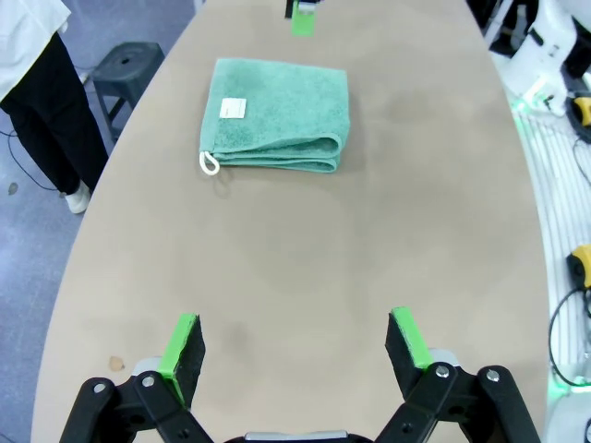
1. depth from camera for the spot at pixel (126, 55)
1164 mm
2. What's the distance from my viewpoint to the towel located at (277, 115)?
406 mm
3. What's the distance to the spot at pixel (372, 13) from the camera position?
565 mm
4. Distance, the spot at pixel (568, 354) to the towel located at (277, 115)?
651 mm
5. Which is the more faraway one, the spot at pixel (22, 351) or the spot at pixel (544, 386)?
the spot at pixel (22, 351)
